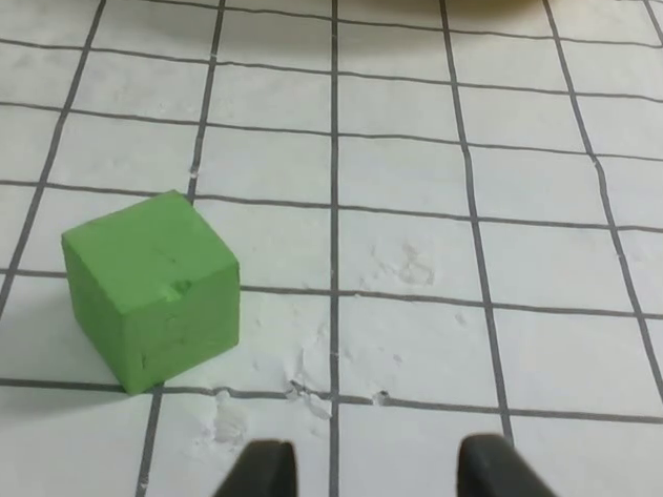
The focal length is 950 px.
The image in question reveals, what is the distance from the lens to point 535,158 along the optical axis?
346 mm

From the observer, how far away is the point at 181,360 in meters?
0.256

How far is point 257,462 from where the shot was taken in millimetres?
107

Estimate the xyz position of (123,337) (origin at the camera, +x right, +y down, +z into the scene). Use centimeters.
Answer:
(-5.1, 2.2, 23.6)

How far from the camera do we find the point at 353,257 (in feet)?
0.985

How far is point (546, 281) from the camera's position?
30.0cm

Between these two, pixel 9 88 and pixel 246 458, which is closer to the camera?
pixel 246 458

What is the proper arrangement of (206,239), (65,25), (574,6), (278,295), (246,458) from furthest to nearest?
(574,6) → (65,25) → (278,295) → (206,239) → (246,458)

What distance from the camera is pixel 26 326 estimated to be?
0.882 ft

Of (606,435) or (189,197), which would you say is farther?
(189,197)

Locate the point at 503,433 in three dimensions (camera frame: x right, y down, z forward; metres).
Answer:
(0.046, 0.050, 0.256)

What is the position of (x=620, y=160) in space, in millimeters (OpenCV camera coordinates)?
(106, -32, 349)

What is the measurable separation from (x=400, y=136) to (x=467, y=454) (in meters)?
0.248

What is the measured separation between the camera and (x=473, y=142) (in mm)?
349

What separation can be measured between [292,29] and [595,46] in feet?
0.421

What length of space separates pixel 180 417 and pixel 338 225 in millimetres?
90

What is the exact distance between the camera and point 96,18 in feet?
1.269

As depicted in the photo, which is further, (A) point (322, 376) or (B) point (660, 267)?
(B) point (660, 267)

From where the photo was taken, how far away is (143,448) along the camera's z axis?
9.57 inches

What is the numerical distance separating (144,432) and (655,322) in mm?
156

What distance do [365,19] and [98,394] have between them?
0.217 m

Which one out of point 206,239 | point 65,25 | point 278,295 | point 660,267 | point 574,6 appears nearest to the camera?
point 206,239

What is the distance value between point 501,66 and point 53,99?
176 mm
